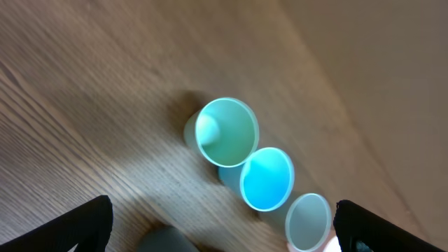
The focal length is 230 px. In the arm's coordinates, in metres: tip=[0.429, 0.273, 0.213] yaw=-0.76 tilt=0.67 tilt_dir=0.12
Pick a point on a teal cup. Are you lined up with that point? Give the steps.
Teal cup: at (221, 133)
Spot straight below the gripper: (146, 159)
Error right in the picture ≈ 0.098 m
Error up in the picture ≈ 0.035 m
Picture right, in the arm's axes = (cos(yaw), sin(yaw)) = (cos(-0.76), sin(-0.76)) = (0.725, -0.689)
Picture up, in the arm's axes = (-sin(yaw), cos(yaw)) = (0.689, 0.725)
Move = error right × picture right + error up × picture up = 0.098 × (0.725, -0.689) + 0.035 × (0.689, 0.725) = (0.095, -0.042) m
New position = tip + move = (0.429, 0.273) + (0.095, -0.042) = (0.524, 0.231) m
Distance to move = √(0.095² + (-0.042)²) = 0.104 m
Lined up (within 0.02 m)? 0.104 ≥ 0.02, so no
